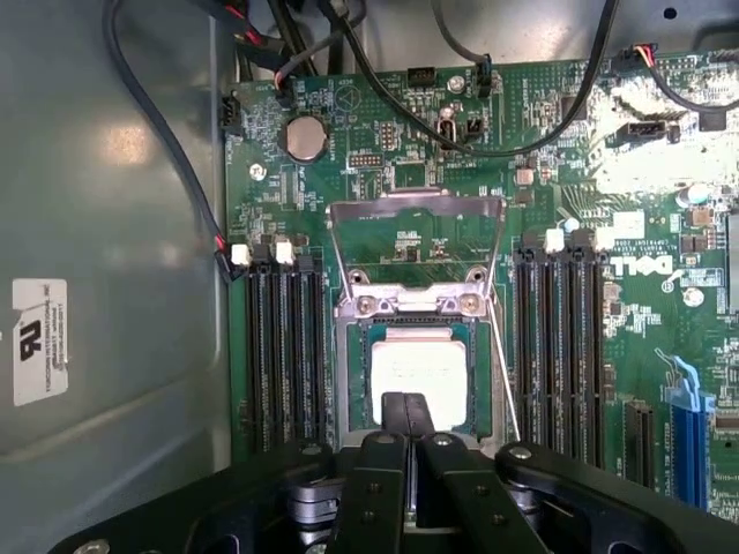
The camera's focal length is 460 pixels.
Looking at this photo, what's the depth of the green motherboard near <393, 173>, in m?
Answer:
The depth is 0.211 m.
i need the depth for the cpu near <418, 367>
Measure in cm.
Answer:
Looks like 20.2 cm.
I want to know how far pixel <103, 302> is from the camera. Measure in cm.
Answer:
I'd say 13.7 cm.
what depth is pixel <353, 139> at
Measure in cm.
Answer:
It's 21.2 cm away.
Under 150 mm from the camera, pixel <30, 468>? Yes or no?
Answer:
Yes
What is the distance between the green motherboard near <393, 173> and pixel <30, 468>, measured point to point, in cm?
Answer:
That's roughly 16.8 cm.
